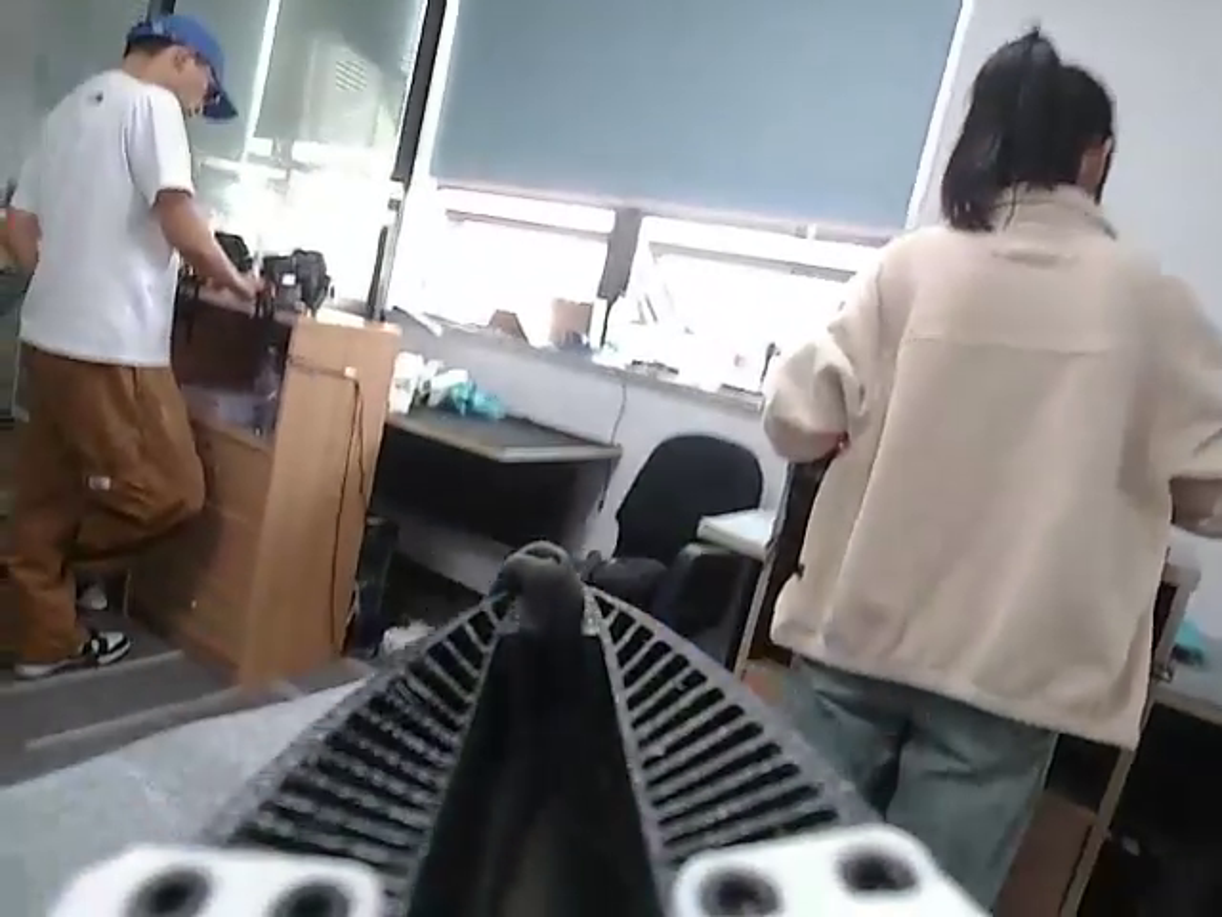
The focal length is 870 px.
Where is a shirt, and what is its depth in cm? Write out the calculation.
Location: (1020, 377)
Endpoints: (923, 689), (1068, 188)
Apparent span = √((1068 - 923)² + (689 - 188)²) = 522 px
Real span ≈ 57.5 cm
Depth = focal length × real span / apparent span = 870 × 57.5 / 522 = 95.8 cm
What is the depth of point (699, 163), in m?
2.42
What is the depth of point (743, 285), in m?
2.36
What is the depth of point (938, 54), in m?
2.10
